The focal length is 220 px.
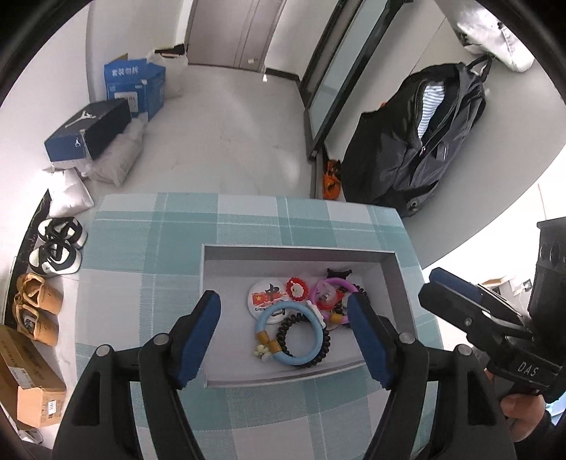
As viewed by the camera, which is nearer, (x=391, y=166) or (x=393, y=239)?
(x=393, y=239)

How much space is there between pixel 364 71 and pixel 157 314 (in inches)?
39.18

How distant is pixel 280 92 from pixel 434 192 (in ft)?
5.314

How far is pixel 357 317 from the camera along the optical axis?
93 mm

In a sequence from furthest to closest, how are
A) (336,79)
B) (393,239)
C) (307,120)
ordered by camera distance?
(307,120) > (336,79) > (393,239)

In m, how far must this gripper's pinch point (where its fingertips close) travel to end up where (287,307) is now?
0.066

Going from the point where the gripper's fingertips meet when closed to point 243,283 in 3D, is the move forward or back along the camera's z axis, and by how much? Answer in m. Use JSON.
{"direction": "forward", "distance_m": 0.071}

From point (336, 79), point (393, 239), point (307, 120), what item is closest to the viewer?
point (393, 239)

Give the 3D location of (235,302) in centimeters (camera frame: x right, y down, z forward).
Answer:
(-4.4, 5.6, 19.1)

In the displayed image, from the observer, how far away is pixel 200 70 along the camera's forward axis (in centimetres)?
143.3

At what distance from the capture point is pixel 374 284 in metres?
0.224

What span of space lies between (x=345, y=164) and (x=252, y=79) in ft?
5.230

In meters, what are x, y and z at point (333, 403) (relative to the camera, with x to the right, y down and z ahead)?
(0.050, 0.161, 0.168)

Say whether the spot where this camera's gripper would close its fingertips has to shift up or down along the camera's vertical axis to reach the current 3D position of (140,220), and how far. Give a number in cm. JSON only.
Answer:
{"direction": "up", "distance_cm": 5.8}

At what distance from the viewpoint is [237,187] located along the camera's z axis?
83.4 cm

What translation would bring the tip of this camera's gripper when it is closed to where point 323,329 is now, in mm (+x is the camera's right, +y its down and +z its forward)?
(38, 48, 60)

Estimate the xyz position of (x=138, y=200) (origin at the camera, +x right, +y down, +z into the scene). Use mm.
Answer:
(-166, -47, 208)

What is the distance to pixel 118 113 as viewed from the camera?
0.575m

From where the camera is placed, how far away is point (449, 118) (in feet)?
0.920

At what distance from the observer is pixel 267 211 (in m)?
0.255

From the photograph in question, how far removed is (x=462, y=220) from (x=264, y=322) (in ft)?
1.465

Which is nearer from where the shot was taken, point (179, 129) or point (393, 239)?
point (393, 239)

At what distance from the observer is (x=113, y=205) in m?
0.194

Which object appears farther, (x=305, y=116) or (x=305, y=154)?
(x=305, y=116)

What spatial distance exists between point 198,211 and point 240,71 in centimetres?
214.2

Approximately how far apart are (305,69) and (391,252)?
7.386 ft

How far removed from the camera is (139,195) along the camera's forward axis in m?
0.211
